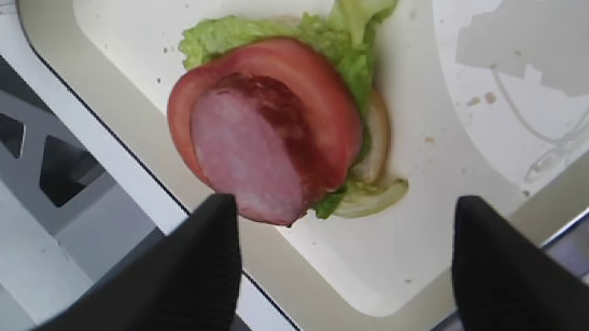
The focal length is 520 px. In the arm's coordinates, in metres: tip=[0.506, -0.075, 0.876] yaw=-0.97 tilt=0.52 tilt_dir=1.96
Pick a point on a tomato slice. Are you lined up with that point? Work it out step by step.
Tomato slice: pixel (285, 60)
Spot straight below the gripper: (470, 116)
Gap right in the image: about -0.057 m
Gap up in the image: about 0.022 m
Image right, in the arm's axes = (cos(yaw), sin(yaw)) = (cos(-0.97), sin(-0.97)) = (0.565, -0.825)
Image up, in the arm's axes = (-sin(yaw), cos(yaw)) = (0.825, 0.565)
Move = gap right * image right + gap up * image up = -0.057 * (0.565, -0.825) + 0.022 * (0.825, 0.565) = (-0.014, 0.059) m
Goal = tip + move = (0.506, -0.075) + (-0.014, 0.059) = (0.492, -0.016) m
Distance to move = sqrt((-0.014)^2 + 0.059^2) = 0.061 m
Lined up (within 0.02 m)? 0.061 >= 0.02, so no
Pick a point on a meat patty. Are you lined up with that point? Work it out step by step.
Meat patty: pixel (254, 147)
Spot straight below the gripper: (470, 116)
Gap right in the image: about -0.063 m
Gap up in the image: about -0.008 m
Image right, in the arm's axes = (cos(yaw), sin(yaw)) = (cos(-0.97), sin(-0.97)) = (0.565, -0.825)
Image up, in the arm's axes = (-sin(yaw), cos(yaw)) = (0.825, 0.565)
Move = gap right * image right + gap up * image up = -0.063 * (0.565, -0.825) + (-0.008) * (0.825, 0.565) = (-0.042, 0.047) m
Goal = tip + move = (0.506, -0.075) + (-0.042, 0.047) = (0.464, -0.028) m
Distance to move = sqrt((-0.042)^2 + 0.047^2) = 0.063 m
Lined up (within 0.02 m)? 0.063 >= 0.02, so no
